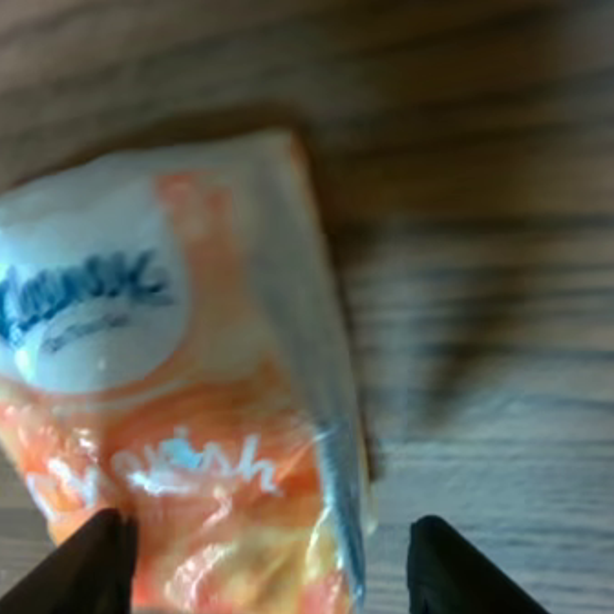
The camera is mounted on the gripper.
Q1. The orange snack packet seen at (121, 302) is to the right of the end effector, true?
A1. no

